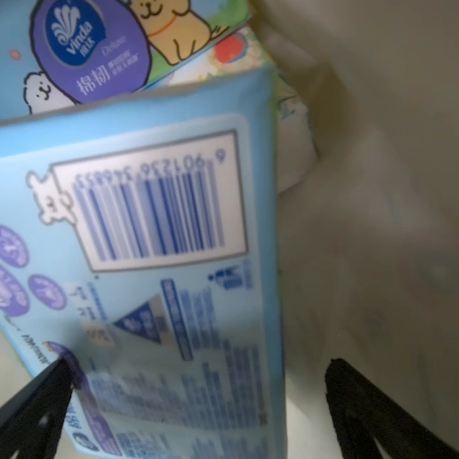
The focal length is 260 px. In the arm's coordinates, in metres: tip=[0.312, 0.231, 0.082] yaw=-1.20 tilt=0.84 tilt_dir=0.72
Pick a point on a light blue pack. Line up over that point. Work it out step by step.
Light blue pack: at (135, 237)
Spot straight below the gripper: (194, 374)
Gap right in the picture ≈ 0.001 m
Gap up in the picture ≈ 0.037 m
Picture right, in the arm's axes = (cos(yaw), sin(yaw)) = (cos(-1.20), sin(-1.20)) = (0.362, -0.932)
Picture up, in the arm's axes = (-sin(yaw), cos(yaw)) = (0.932, 0.362)
Move = gap right × picture right + gap up × picture up = 0.001 × (0.362, -0.932) + 0.037 × (0.932, 0.362) = (0.035, 0.012) m
Target = tip + move = (0.312, 0.231) + (0.035, 0.012) = (0.347, 0.243) m
Length of the move = √(0.035² + 0.012²) = 0.037 m
Already lined up (within 0.02 m)? 0.037 ≥ 0.02, so no
